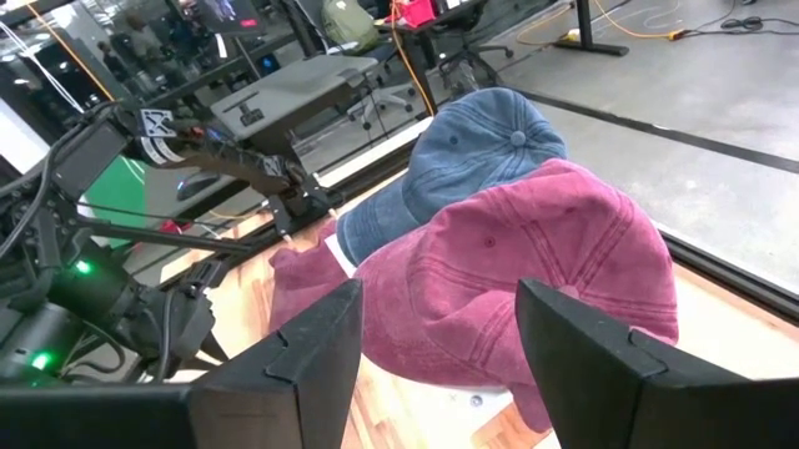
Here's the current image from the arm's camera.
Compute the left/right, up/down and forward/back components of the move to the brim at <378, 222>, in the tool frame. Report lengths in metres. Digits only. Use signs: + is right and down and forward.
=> -0.041, +0.091, +0.302
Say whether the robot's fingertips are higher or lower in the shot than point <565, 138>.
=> Lower
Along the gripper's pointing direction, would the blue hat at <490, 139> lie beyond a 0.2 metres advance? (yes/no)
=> Yes
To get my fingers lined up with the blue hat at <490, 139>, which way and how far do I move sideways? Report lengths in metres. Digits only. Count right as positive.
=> +0.076
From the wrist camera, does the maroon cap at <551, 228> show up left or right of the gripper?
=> right
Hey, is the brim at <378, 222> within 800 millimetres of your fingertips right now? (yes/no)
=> Yes
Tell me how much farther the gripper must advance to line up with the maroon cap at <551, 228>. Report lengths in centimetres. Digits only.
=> 18.3
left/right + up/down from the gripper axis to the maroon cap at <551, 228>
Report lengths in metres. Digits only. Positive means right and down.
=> +0.095, +0.052
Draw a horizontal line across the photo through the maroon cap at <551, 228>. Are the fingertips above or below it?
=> Below
